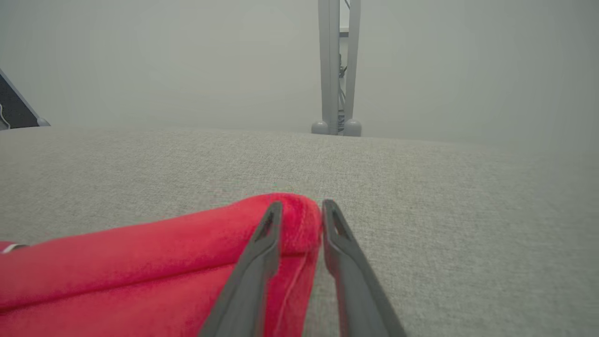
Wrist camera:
**Question:** Point (327, 54) — depth?
**Answer:** 437 millimetres

**Question:** closest to cam between point (368, 222) and point (86, 147)?
**Answer:** point (368, 222)

**Question:** If I'm looking through this camera, how far away is point (58, 70)?
**Answer:** 598 millimetres

**Question:** If you measured straight from point (552, 115) to point (47, 110) with a ruler, what would you get?
**Answer:** 1325 millimetres

**Question:** Answer this for the image: point (47, 110) closer to the camera than point (552, 115)?
**Answer:** no

**Question:** Camera-to-point (423, 99) range?
**Answer:** 449 millimetres

